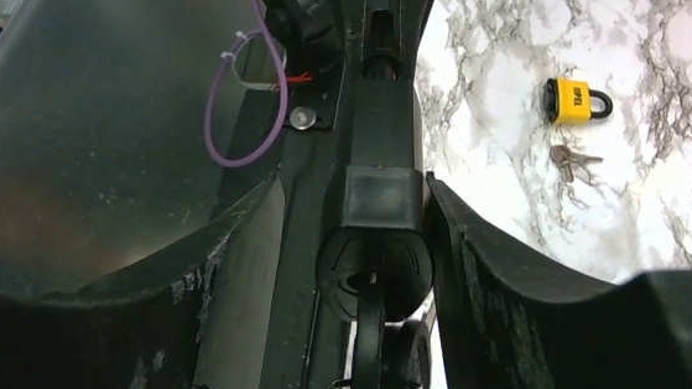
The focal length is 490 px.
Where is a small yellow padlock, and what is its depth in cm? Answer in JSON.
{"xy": [565, 98], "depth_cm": 50.3}
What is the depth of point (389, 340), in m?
0.121
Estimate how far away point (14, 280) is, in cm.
48.7
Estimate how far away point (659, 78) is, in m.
0.538
